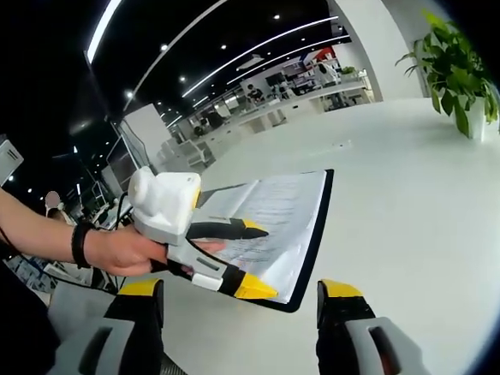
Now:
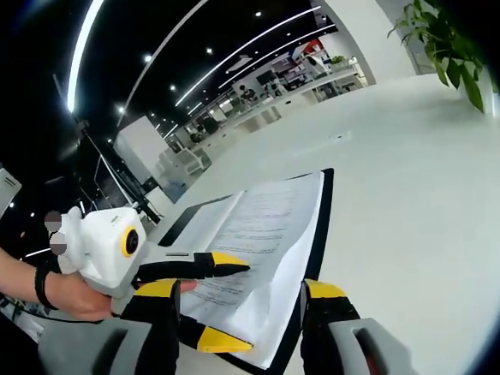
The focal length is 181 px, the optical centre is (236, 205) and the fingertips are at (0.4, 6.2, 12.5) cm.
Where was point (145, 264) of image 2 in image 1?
[195, 222]
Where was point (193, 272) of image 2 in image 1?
[226, 233]
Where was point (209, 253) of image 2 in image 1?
[240, 219]
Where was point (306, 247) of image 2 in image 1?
[311, 222]
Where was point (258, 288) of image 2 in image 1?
[277, 248]
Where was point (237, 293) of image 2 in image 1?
[259, 252]
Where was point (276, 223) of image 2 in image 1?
[288, 204]
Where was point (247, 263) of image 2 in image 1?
[267, 230]
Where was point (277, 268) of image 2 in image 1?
[291, 235]
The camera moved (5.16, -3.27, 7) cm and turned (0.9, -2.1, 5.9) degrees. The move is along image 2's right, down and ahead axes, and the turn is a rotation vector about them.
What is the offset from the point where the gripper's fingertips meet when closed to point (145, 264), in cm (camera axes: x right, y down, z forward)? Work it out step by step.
Same point in image 1: (195, 222)
Lens distortion: too large to triangulate
Depth ≈ 17.2 cm
Right of the camera ≈ -9.8 cm
Down from the camera ≈ 6.5 cm
Offset = (right, down, depth) - fingertips = (-9.8, 6.5, 17.2) - (0.4, 6.2, 12.5) = (-10.2, 0.3, 4.7) cm
Would closing now pinch that exact spot? no
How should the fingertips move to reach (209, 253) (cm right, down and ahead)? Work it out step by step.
Same point in image 1: (240, 219)
Lens distortion: small
With the camera's turn undone = (240, 219) rotated by (-0.9, 2.1, -5.9) degrees = (248, 221)
Parallax in x = 248 - 209 = 39 px
Pixels from centre = 248 - 236 = 12 px
Depth = (focal length × move right - pixels from centre × move ahead) / parallax = (181 × 5.16 - 12 × 7) / 39 = (933.96 - 84) / 39 = 849.96 / 39 = 21.8 cm
Right of the camera ≈ -3.3 cm
Down from the camera ≈ 6.0 cm
Offset = (right, down, depth) - fingertips = (-3.3, 6.0, 21.8) - (0.4, 6.2, 12.5) = (-3.7, -0.2, 9.3) cm
Would closing now pinch that exact spot? no
